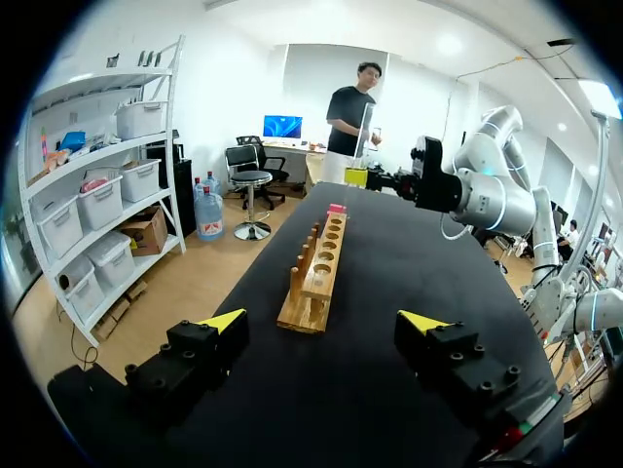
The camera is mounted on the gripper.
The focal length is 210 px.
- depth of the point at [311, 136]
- 2729 millimeters
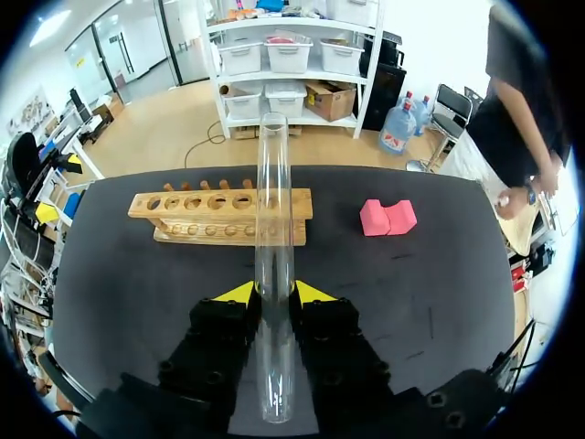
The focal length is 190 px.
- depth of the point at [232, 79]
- 1082 millimeters
